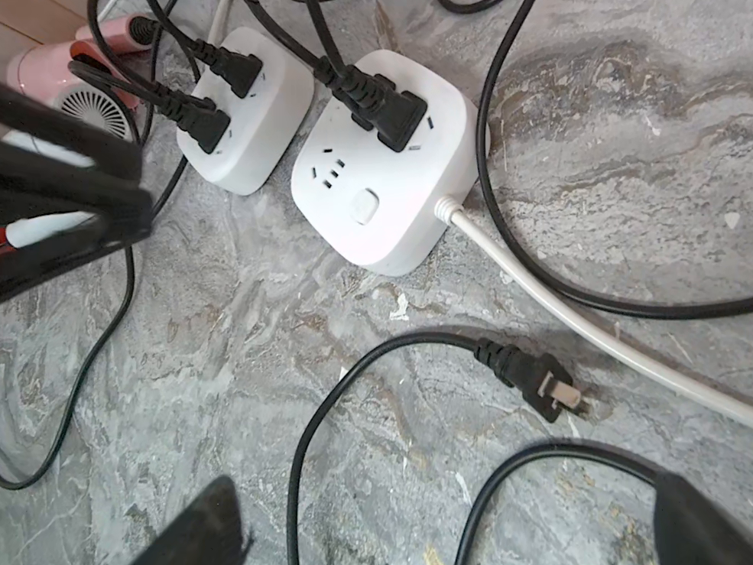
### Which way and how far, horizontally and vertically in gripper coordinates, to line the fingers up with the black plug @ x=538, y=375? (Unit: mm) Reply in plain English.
It's 32mm to the right and 49mm down in the gripper's frame.

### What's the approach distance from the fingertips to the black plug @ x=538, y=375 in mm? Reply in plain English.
About 85mm.

